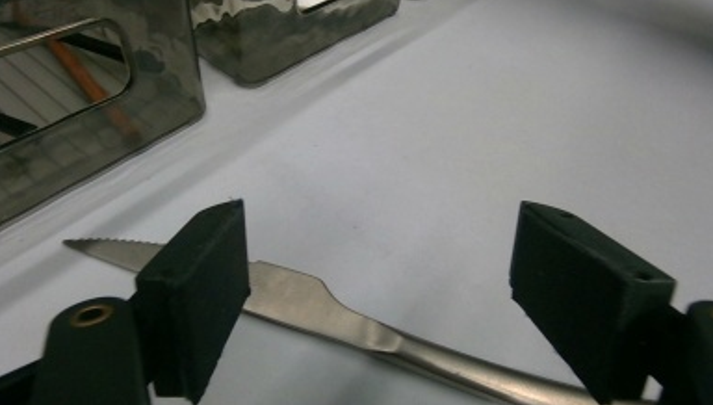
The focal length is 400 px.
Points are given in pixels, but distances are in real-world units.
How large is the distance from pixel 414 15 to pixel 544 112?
12.4cm

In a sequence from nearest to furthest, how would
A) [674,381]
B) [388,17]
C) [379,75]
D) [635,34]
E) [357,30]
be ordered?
[674,381] < [379,75] < [357,30] < [388,17] < [635,34]

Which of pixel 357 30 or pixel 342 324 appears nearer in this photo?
pixel 342 324

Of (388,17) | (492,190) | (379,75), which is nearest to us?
(492,190)

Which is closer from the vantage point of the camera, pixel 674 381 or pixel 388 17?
pixel 674 381

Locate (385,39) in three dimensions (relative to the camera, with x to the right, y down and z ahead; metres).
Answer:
(0.019, -0.109, 0.271)

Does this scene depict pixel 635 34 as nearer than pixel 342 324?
No

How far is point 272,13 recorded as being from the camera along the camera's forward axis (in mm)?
198

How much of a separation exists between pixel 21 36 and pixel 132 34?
0.036 meters

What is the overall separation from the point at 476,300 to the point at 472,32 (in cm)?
21.6

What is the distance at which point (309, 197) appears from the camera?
178 millimetres

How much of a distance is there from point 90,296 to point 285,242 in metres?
0.071

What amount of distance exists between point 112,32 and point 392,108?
0.137 meters

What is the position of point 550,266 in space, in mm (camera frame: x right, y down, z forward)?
(40, 13, 84)

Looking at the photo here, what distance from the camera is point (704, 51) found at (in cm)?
32.5

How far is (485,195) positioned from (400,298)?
0.072 m

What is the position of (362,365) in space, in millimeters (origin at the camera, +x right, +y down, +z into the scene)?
(2, 55, 136)

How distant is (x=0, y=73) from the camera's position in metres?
0.197

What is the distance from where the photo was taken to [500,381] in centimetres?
13.6

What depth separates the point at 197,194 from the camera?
0.171 metres

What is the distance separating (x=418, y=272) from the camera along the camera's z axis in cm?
16.2

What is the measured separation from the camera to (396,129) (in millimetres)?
215

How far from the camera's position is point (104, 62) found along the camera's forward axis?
0.206 m
